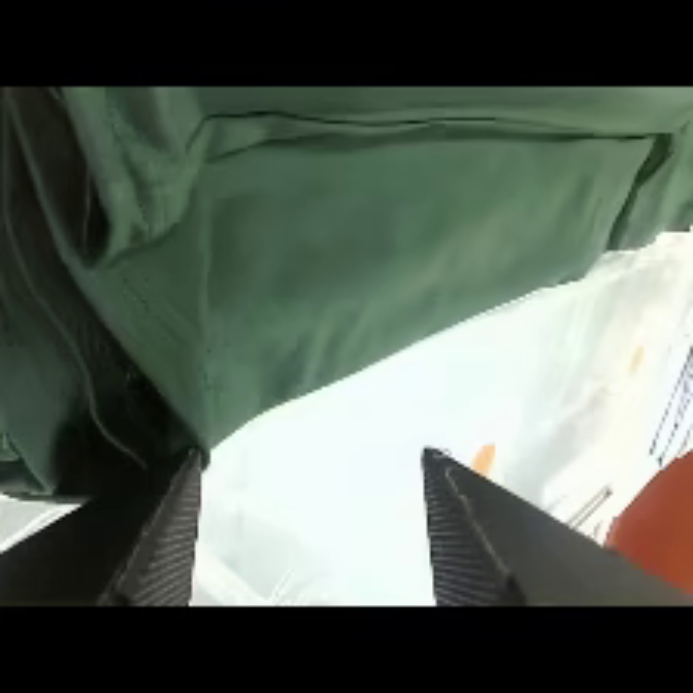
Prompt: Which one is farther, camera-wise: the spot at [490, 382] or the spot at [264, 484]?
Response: The spot at [490, 382] sits farther back.

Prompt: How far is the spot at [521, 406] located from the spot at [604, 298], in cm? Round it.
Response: They're about 12cm apart.

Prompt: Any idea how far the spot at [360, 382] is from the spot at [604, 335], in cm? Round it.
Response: I get 34cm.

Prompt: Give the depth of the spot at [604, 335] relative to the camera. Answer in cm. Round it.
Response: Close to 61cm.

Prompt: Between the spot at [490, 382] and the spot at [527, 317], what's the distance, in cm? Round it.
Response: Just about 5cm.

